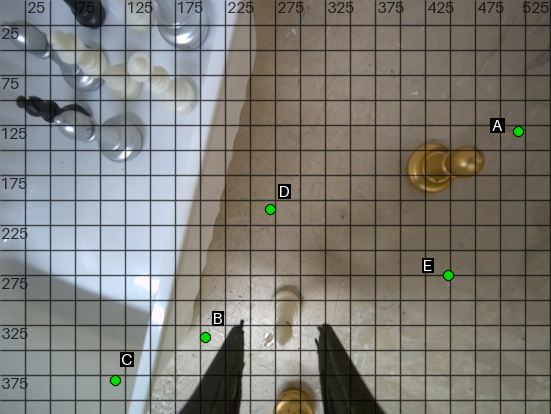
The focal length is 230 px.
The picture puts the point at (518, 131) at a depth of 13 cm.
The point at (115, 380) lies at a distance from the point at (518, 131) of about 26 cm.
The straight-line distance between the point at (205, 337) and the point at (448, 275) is 15 cm.
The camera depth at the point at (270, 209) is 14 cm.
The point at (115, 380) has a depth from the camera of 13 cm.
